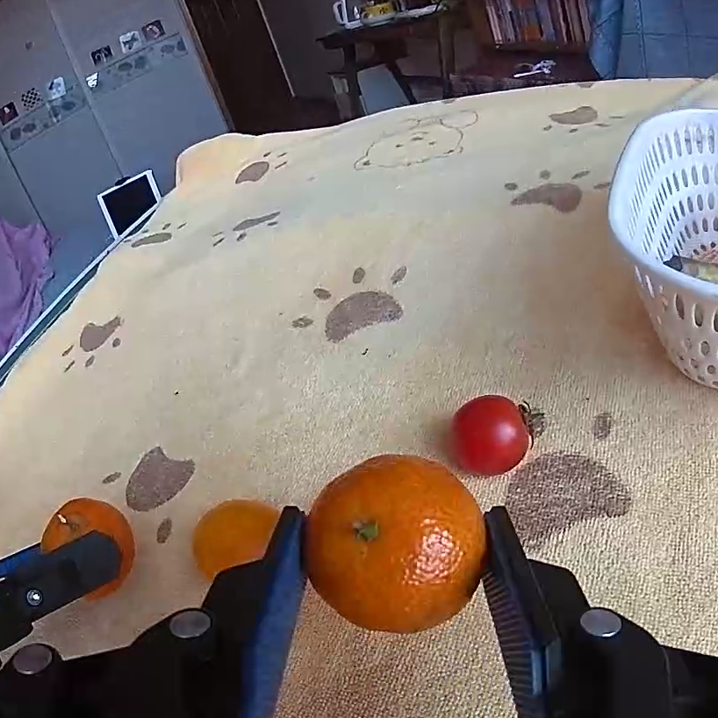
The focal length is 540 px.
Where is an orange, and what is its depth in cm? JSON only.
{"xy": [393, 542], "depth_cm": 10.0}
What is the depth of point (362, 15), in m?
2.141
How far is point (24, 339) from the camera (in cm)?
47.1
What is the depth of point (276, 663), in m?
0.080
